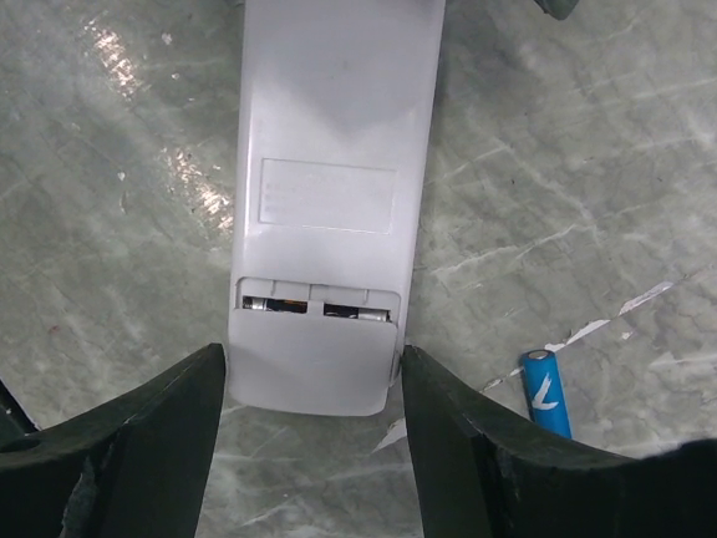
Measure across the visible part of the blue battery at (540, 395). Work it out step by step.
Real size ≈ 1.1 cm
Edge pixels: (528, 398), (562, 392)
Size in the image = √((562 - 528)² + (398 - 392)²) = 35 px
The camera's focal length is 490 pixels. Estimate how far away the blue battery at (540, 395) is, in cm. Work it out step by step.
Distance from the camera = focal length × real size / size in the image = 490 × 1.1 / 35 = 15.4 cm
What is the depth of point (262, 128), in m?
0.135
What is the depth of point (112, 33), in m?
0.150
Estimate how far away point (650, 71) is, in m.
0.145
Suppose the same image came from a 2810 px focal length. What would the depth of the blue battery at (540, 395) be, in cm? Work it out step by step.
Distance from the camera = focal length × real size / size in the image = 2810 × 1.1 / 35 = 88.3 cm
